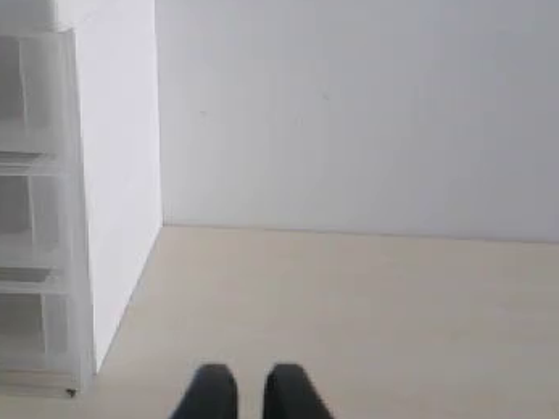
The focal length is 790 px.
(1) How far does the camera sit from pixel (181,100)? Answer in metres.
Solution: I'd say 0.67 m.
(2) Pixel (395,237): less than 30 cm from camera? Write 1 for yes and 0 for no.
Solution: 0
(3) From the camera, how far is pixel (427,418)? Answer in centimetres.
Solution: Depth: 47 cm.
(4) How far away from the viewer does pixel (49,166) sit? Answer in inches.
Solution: Looks like 17 in.
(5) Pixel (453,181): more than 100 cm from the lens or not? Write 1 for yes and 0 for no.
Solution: 0
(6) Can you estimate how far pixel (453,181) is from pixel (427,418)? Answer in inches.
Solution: About 11 in, straight-line.
